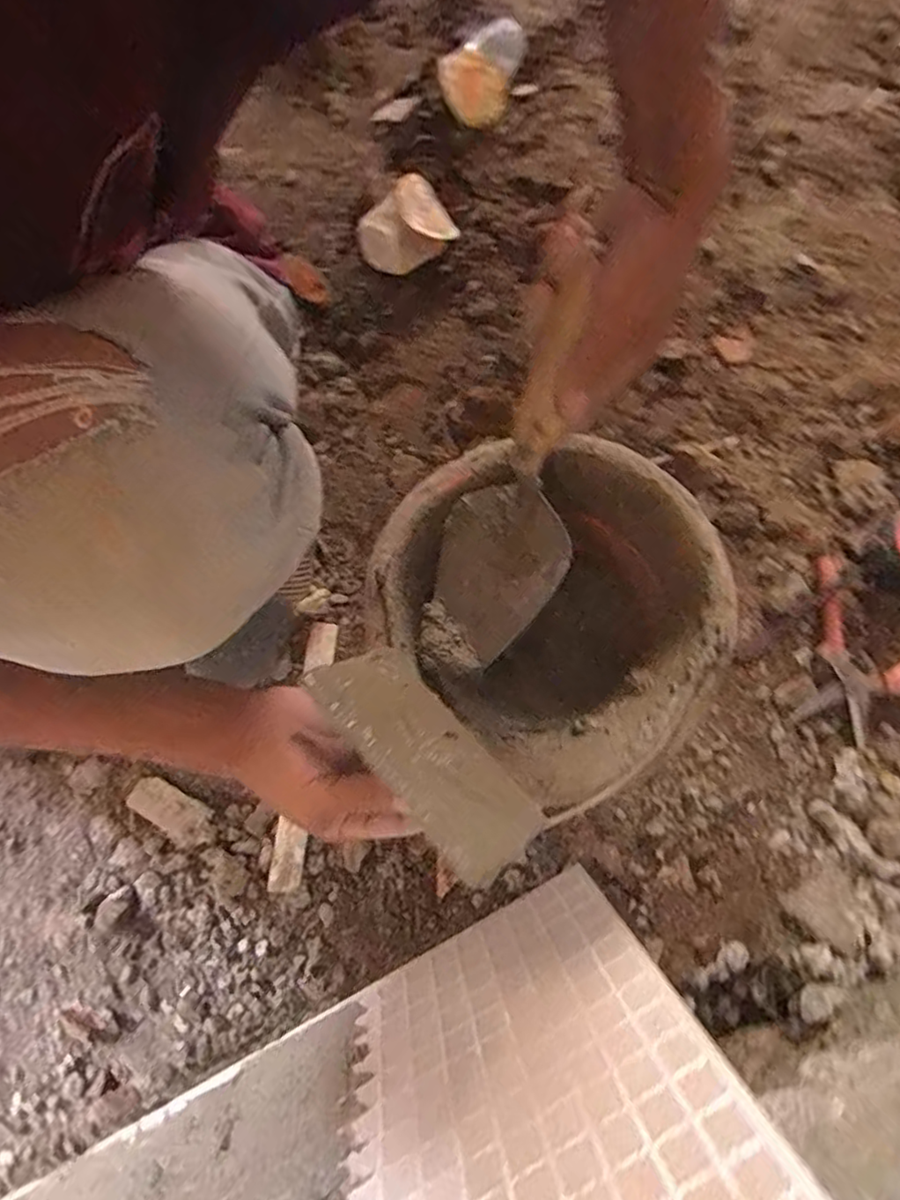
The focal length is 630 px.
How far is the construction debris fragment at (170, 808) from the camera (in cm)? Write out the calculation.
Endpoints: (136, 782), (212, 842)
True span: about 8.5 cm
Apparent span = sqrt((212 - 136)^2 + (842 - 782)^2) = 97 px
Distance from the camera = focal length * true span / apparent span = 630 * 8.5 / 97 = 55.2 cm
